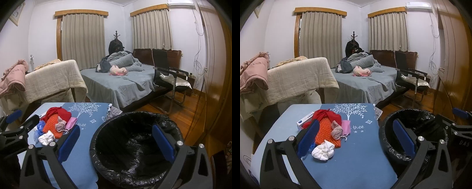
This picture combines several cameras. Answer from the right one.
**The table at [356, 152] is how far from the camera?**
about 258 mm

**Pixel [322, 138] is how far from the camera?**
about 263 mm

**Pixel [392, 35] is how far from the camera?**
about 2219 mm

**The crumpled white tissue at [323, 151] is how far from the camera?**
about 222 mm

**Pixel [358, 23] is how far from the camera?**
about 2803 mm

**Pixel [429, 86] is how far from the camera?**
about 1910 mm

